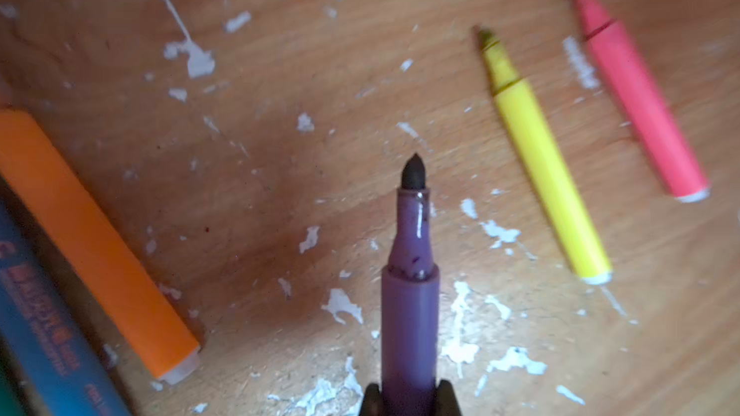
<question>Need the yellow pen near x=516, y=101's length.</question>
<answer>About 4.9 inches.</answer>
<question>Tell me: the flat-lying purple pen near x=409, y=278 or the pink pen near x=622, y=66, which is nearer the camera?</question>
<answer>That's the flat-lying purple pen.</answer>
